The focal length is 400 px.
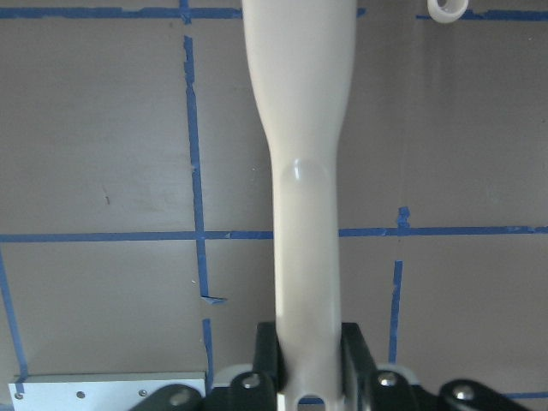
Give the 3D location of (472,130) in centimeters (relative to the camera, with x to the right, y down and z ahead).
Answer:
(21.8, -8.6, 45.6)

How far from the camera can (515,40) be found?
428mm

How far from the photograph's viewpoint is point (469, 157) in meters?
0.47

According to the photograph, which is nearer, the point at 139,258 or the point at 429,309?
the point at 139,258

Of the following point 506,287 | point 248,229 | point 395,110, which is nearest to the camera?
point 395,110

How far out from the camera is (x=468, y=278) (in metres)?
0.51

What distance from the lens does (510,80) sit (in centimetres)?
44.1

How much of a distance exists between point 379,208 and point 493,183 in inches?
5.43

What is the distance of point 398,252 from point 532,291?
19.2cm

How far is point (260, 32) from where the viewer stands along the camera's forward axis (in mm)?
138

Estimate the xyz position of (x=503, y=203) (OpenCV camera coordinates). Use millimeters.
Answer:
(269, -3, 483)

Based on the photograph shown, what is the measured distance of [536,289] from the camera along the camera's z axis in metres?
0.52

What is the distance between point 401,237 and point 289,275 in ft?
1.24

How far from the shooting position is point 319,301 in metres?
0.14

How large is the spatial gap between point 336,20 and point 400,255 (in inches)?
15.91

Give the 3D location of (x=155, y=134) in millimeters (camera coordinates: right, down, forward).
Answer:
(-139, -79, 443)

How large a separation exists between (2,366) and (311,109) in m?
0.59

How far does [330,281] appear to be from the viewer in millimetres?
140

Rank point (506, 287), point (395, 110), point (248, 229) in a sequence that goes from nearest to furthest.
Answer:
1. point (395, 110)
2. point (248, 229)
3. point (506, 287)

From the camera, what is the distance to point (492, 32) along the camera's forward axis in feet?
1.39

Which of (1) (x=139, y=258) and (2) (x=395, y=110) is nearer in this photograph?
(2) (x=395, y=110)

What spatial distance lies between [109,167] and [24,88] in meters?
0.12

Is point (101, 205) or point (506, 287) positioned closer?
point (101, 205)
